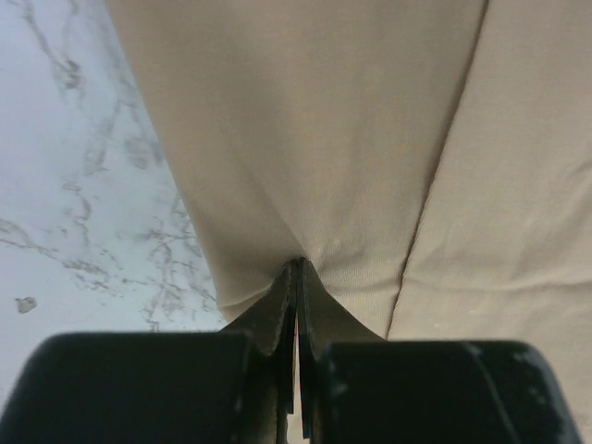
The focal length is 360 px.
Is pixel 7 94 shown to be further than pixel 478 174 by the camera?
No

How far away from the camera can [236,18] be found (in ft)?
0.346

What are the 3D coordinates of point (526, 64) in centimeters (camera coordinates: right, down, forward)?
(7.4, -5.2, 11.8)

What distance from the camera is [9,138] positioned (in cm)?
11.9

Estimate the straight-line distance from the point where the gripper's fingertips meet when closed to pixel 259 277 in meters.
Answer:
0.017

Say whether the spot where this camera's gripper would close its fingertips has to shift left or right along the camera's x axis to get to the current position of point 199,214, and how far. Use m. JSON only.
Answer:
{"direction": "left", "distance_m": 0.036}

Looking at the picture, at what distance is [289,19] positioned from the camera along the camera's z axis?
4.22 inches

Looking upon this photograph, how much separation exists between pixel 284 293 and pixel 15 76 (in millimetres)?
105

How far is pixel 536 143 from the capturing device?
13.1 centimetres

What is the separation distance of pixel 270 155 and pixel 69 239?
0.280 ft

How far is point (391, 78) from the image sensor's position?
0.386 feet

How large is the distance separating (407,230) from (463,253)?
0.028 meters

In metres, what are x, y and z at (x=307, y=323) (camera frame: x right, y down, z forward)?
(0.001, 0.024, 0.085)

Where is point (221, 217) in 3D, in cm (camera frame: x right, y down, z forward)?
(-3.0, -0.2, 13.6)

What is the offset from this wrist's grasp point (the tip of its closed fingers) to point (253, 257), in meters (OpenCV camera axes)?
(-0.017, -0.005, -0.003)

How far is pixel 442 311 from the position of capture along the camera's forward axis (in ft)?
0.550

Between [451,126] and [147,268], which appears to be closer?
[451,126]

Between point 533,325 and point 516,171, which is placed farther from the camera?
point 533,325

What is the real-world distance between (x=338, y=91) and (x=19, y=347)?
18.2 cm

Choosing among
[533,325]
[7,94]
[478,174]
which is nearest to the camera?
[7,94]

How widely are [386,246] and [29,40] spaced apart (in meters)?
0.137

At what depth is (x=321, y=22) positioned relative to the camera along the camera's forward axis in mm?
108

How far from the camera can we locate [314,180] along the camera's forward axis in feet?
0.436

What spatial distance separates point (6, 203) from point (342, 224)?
0.124 metres

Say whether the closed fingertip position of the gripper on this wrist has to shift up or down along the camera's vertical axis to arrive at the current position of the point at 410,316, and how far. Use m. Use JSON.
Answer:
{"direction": "down", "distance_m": 0.025}

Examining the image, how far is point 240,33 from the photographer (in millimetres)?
108

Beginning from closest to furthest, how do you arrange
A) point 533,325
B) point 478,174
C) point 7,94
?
point 7,94 → point 478,174 → point 533,325
